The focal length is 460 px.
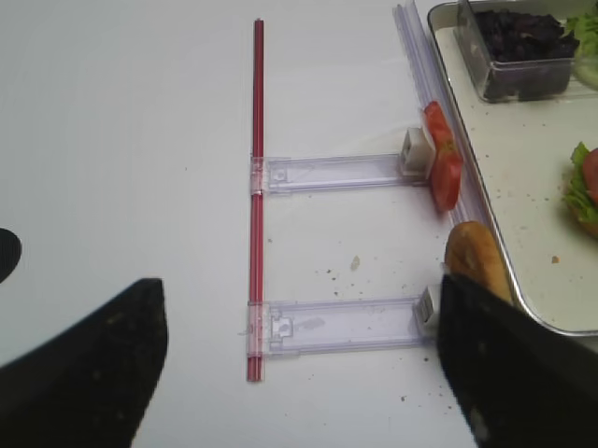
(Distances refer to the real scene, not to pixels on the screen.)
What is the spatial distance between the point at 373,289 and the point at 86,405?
0.280m

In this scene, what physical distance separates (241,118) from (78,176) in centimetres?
15.8

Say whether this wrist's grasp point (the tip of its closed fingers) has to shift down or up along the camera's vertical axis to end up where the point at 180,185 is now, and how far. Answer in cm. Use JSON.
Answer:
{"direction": "up", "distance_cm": 4.3}

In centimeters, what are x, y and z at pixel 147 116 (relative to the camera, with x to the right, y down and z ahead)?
(-15.1, -8.5, 45.4)

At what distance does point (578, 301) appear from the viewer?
0.332 metres

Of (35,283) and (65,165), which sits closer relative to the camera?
(35,283)

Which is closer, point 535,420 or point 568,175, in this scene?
point 535,420

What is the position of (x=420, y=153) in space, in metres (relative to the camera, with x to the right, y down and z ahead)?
(0.098, -0.039, 0.372)

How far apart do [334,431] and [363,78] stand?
33.0 cm

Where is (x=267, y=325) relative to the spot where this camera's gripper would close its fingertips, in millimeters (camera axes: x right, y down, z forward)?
(-25, 61, 211)

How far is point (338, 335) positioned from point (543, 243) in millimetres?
177

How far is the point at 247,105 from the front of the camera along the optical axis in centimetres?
45.8

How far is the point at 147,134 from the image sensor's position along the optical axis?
1.446 ft

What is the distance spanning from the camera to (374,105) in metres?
0.451

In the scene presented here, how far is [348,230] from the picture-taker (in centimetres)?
37.4

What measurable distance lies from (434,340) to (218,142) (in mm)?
255

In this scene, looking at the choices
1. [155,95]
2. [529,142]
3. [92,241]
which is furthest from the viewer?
[155,95]

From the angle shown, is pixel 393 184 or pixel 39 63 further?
pixel 39 63

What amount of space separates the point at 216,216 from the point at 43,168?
173mm

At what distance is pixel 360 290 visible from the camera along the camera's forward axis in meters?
0.345

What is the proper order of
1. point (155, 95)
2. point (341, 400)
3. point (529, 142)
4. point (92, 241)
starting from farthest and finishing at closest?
1. point (155, 95)
2. point (529, 142)
3. point (92, 241)
4. point (341, 400)

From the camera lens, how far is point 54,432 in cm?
7.0

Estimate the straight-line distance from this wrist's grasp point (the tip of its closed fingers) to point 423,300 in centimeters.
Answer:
21.1

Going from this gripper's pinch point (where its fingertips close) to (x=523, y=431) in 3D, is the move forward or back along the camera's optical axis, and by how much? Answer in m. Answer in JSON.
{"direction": "back", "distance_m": 0.039}

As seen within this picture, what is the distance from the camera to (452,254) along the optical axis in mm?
298

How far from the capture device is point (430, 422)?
0.963 ft

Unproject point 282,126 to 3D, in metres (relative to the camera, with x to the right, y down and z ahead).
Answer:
(-0.017, -0.073, 0.441)
